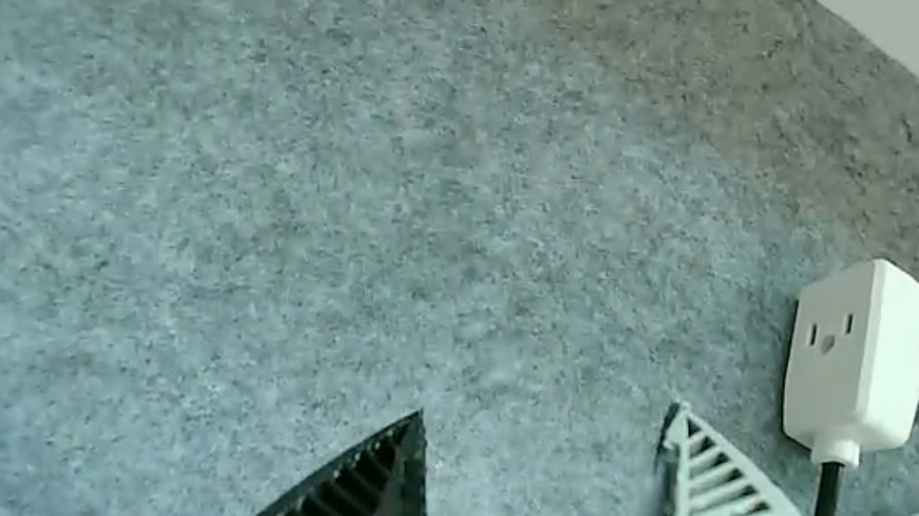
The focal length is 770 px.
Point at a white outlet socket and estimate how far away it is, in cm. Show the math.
Position in the image: (861, 353)
Edges: (844, 463), (867, 261)
Size in the image = sqrt((867 - 844)^2 + (463 - 261)^2) = 203 px
Actual size: about 5.8 cm
Depth = focal length * actual size / size in the image = 770 * 5.8 / 203 = 22.0 cm
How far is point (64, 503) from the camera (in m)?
0.16
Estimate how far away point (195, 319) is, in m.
0.18
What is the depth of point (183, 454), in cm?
16.7
